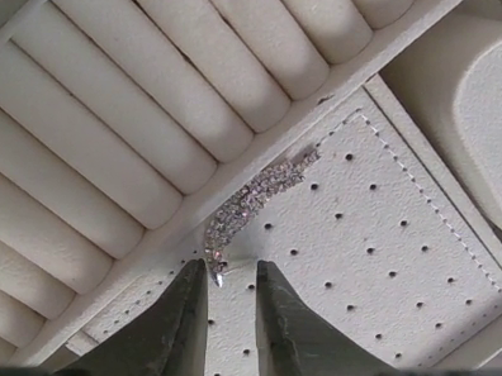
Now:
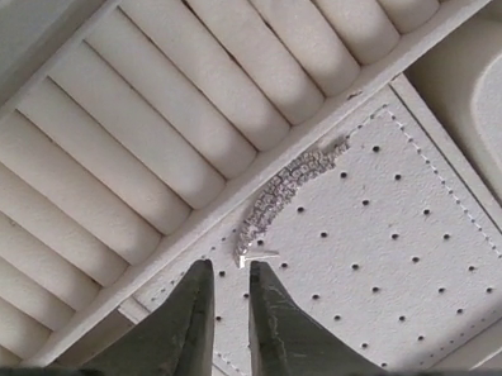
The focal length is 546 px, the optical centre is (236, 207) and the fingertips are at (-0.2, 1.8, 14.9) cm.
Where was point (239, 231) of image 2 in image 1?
[201, 252]
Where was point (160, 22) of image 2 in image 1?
[101, 17]
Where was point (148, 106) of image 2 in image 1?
[91, 115]
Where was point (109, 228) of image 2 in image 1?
[52, 255]
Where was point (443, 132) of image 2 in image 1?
[421, 137]
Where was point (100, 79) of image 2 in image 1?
[33, 84]
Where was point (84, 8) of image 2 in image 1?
[8, 2]
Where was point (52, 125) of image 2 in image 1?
out of view
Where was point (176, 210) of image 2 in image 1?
[129, 232]
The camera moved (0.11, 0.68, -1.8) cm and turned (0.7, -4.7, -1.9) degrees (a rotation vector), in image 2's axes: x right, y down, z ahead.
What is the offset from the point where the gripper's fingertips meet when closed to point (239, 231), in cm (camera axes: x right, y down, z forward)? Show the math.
Same point in image 1: (201, 252)
Lens distortion: small
Corrected for the turn = (201, 252) rotated by (-0.7, 4.7, 1.9) degrees = (244, 258)
Shift in y = 258 - 231 = 27 px
Pixels from centre = 258 - 207 = 51 px
Depth = (focal length × move down - pixels from centre × move ahead) / shift = (546 × 0.68 - 51 × (-1.8)) / 27 = (371.28 - (-91.8)) / 27 = 463.08 / 27 = 17.2 cm
Right of the camera = (x - centre x) × depth / focal length = (239 - 236) × 17.2 / 546 = 0.1 cm
Down from the camera = (y - centre y) × depth / focal length = (231 - 207) × 17.2 / 546 = 0.8 cm
From the fingertips = (right, down, depth) - fingertips = (0.1, 0.8, 17.2) - (-0.2, 1.8, 14.9) = (0.3, -1.0, 2.3) cm
Would the fingertips close on that exact spot? no
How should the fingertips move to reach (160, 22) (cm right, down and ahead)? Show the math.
Same point in image 1: (101, 17)
Lens distortion: small
Corrected for the turn = (101, 17) rotated by (-0.7, 4.7, 1.9) degrees = (154, 24)
Shift in x = 154 - 160 = -6 px, too small to triangulate
Estimated depth ≈ 14.6 cm
Right of the camera = (x - centre x) × depth / focal length = (160 - 236) × 14.6 / 546 = -2.0 cm
Down from the camera = (y - centre y) × depth / focal length = (22 - 207) × 14.6 / 546 = -4.9 cm
From the fingertips = (right, down, depth) - fingertips = (-2.0, -4.9, 14.6) - (-0.2, 1.8, 14.9) = (-1.8, -6.7, -0.3) cm
Would the fingertips close on that exact spot? no
